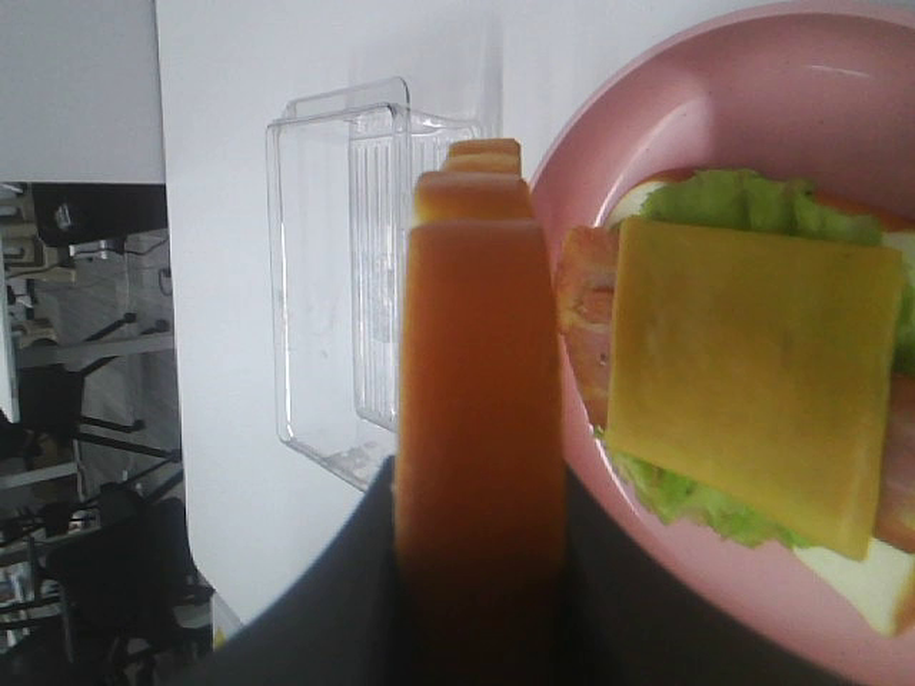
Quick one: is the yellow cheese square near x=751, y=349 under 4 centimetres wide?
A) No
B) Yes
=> A)
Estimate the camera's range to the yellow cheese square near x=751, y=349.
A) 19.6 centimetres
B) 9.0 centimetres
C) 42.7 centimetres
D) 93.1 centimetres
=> A)
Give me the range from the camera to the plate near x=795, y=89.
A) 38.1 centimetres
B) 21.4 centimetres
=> B)
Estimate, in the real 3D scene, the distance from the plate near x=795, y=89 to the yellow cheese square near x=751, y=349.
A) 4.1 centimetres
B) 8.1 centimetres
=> B)
